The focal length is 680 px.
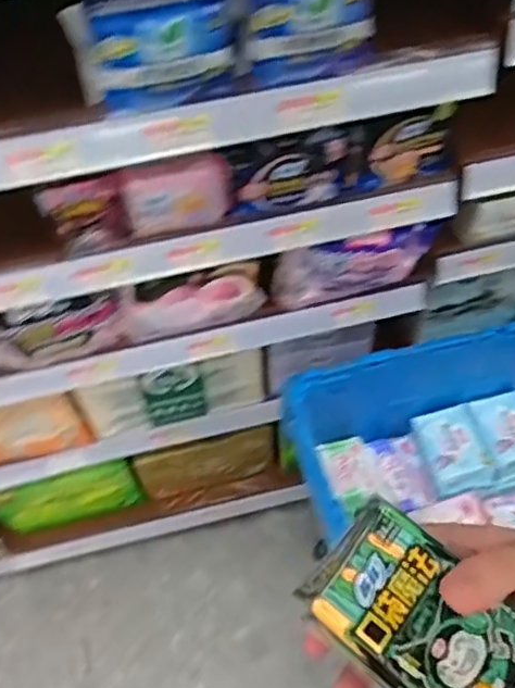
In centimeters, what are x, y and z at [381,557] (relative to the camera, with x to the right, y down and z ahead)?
(5.9, 10.1, 31.9)

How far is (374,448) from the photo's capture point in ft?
3.37

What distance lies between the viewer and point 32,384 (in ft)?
3.12

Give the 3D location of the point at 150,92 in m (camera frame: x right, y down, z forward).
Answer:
(-0.096, -0.225, 0.615)

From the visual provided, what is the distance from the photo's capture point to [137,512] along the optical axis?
1398 millimetres

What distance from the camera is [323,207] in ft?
2.61

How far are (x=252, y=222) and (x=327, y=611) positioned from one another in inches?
21.41

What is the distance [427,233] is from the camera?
854 millimetres

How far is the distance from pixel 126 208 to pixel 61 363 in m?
0.29

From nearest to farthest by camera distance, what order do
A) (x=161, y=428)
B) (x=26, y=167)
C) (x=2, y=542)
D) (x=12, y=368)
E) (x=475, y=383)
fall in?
(x=26, y=167)
(x=12, y=368)
(x=475, y=383)
(x=161, y=428)
(x=2, y=542)

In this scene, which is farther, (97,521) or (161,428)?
(97,521)

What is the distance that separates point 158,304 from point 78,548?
2.532 ft

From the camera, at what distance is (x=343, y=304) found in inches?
37.76

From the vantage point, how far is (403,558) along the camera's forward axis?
12.58 inches

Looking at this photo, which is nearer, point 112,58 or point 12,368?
point 112,58

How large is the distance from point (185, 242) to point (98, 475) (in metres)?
0.59

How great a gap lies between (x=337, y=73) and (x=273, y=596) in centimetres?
113.7

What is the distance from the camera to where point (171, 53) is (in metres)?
0.59

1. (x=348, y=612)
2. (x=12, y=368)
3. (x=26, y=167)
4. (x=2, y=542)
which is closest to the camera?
(x=348, y=612)

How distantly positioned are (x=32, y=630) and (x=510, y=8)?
1401 millimetres

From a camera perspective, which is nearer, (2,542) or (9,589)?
(2,542)

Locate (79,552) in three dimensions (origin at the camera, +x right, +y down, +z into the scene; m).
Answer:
(-0.376, 0.442, 1.422)

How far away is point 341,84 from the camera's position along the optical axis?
65.2 centimetres
